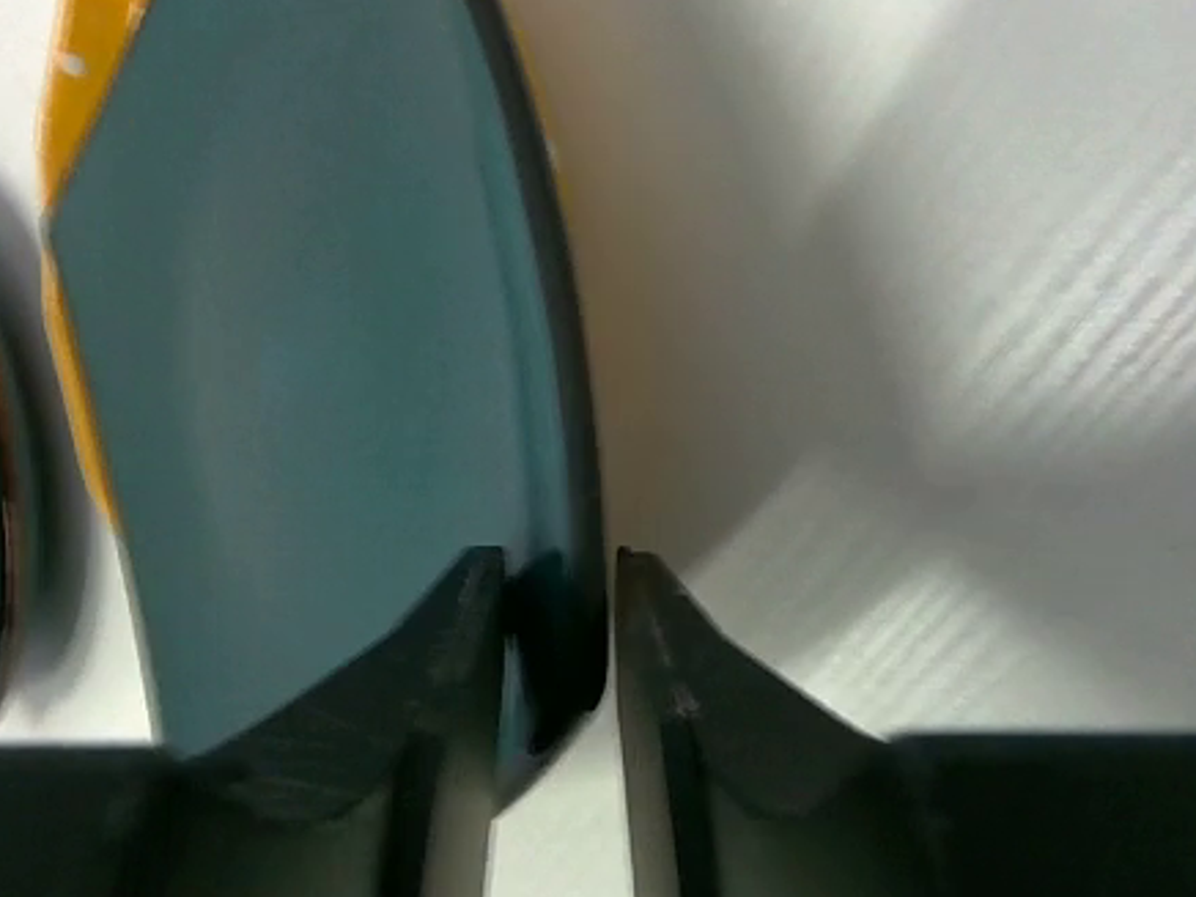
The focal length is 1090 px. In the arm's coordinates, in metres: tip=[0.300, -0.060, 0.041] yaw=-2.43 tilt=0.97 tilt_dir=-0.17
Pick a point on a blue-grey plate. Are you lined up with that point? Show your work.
Blue-grey plate: pixel (308, 248)
Spot straight below the gripper: (725, 519)
Error right in the picture ≈ -0.071 m
Error up in the picture ≈ 0.044 m
Picture right, in the arm's axes = (cos(yaw), sin(yaw)) = (cos(-2.43), sin(-2.43)) = (-0.757, -0.653)
Picture up, in the arm's axes = (-sin(yaw), cos(yaw)) = (0.653, -0.757)
Move = error right × picture right + error up × picture up = -0.071 × (-0.757, -0.653) + 0.044 × (0.653, -0.757) = (0.082, 0.013) m
New position = tip + move = (0.300, -0.060) + (0.082, 0.013) = (0.382, -0.047) m
Distance to move = √(0.082² + 0.013²) = 0.083 m
Lined up (within 0.02 m)? 0.083 ≥ 0.02, so no
